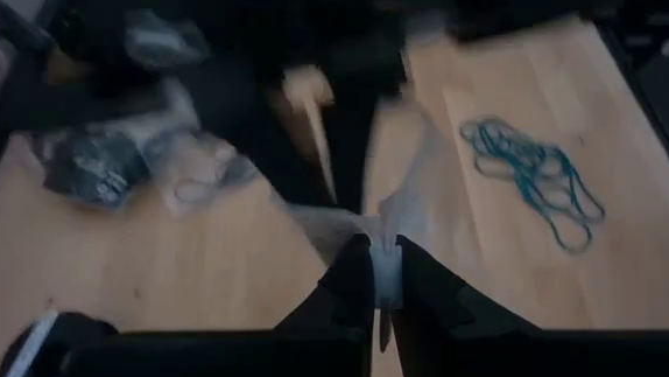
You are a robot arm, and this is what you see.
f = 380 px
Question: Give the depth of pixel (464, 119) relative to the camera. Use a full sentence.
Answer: Measured from the camera, pixel (464, 119) is 429 mm away.

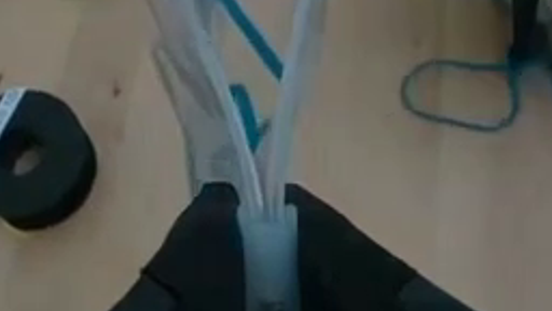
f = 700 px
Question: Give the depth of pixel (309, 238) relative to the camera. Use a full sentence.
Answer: Measured from the camera, pixel (309, 238) is 87 mm away.

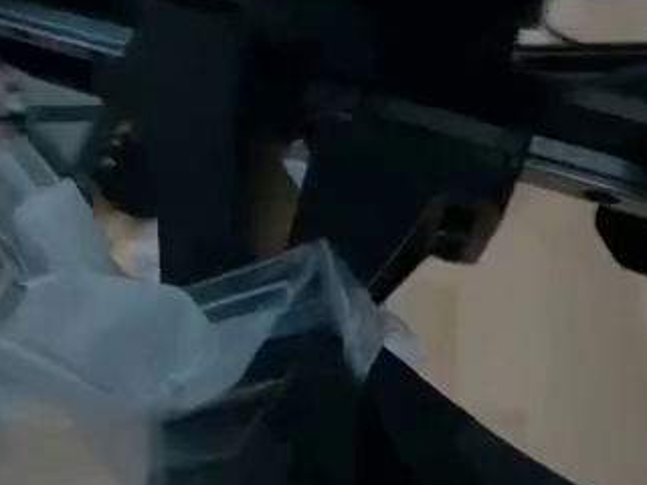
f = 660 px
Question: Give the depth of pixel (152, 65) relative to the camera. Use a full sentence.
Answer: Measured from the camera, pixel (152, 65) is 123 mm away.

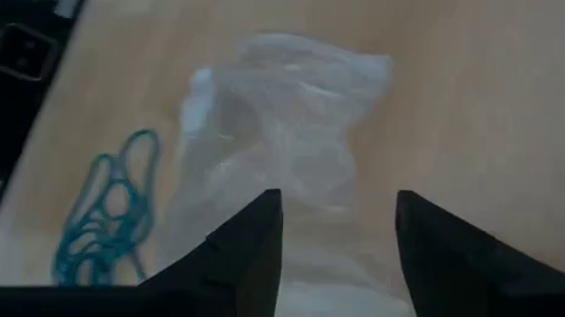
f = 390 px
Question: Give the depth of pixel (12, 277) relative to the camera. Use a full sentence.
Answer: Measured from the camera, pixel (12, 277) is 329 mm away.

